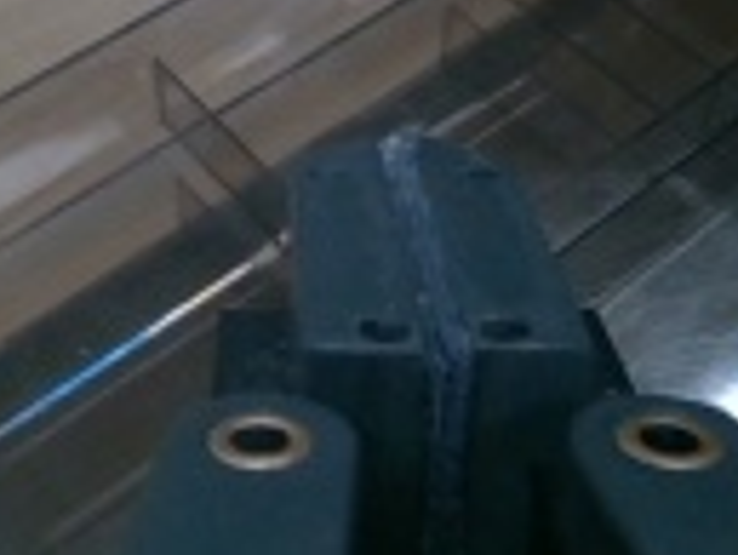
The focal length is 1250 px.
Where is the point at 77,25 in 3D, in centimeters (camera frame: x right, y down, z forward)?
(-4.7, -4.0, 19.3)

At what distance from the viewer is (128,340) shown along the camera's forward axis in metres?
0.227

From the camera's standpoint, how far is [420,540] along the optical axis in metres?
0.085

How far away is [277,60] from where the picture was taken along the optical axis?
0.233m

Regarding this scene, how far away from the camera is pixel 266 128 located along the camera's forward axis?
244mm

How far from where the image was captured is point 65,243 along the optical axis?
0.232 metres

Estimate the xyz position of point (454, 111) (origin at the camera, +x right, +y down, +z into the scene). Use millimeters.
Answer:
(17, -35, 263)

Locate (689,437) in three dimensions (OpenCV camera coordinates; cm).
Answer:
(1.9, 0.9, 7.6)

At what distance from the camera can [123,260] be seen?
233 millimetres

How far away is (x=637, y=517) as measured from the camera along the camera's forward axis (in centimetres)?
6.8

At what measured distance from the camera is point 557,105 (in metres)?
0.266

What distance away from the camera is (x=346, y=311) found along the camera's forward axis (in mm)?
86
